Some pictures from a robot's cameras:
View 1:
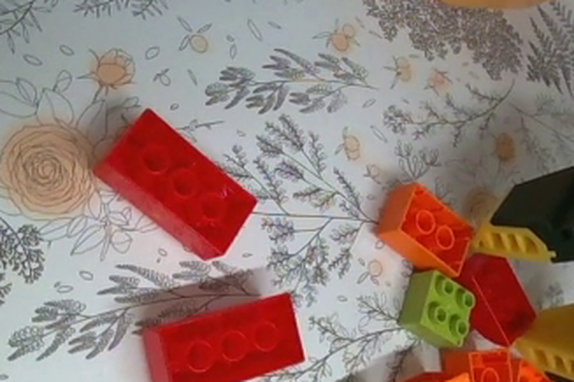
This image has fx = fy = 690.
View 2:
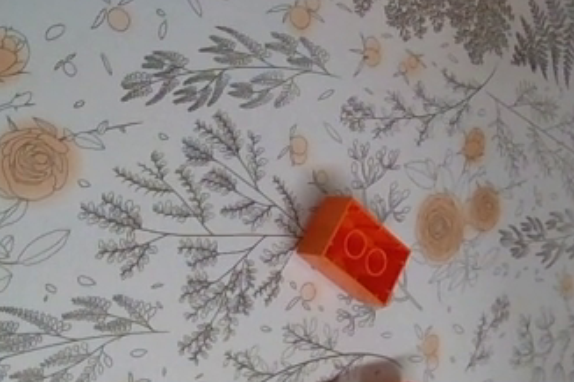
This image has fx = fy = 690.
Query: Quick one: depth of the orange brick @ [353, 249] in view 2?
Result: Close to 31.3 cm.
